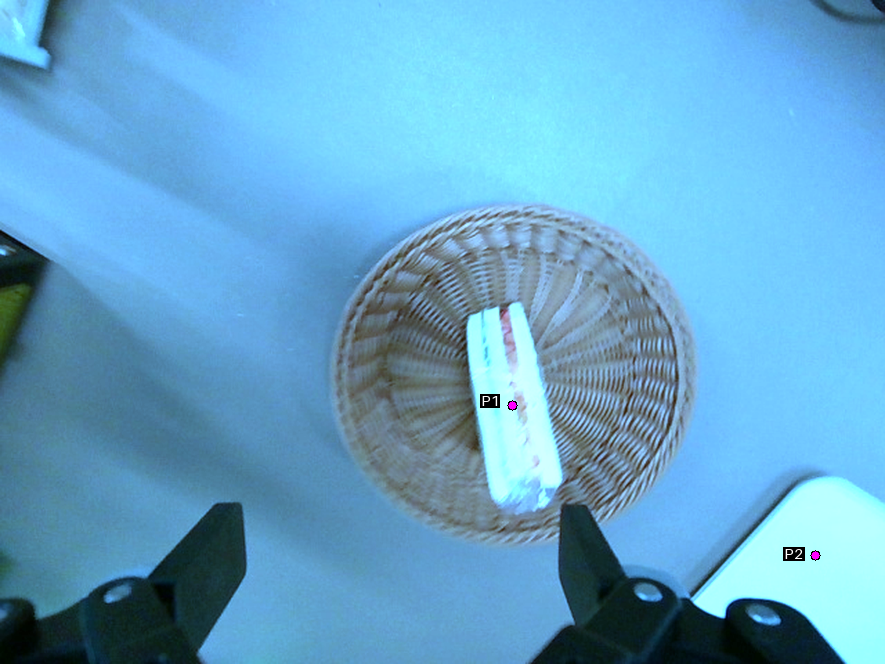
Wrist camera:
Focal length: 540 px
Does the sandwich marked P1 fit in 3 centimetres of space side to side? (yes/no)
no
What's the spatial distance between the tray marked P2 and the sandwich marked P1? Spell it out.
thirty-seven centimetres
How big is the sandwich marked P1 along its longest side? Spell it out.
sixteen centimetres
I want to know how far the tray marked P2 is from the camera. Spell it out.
fifty-two centimetres
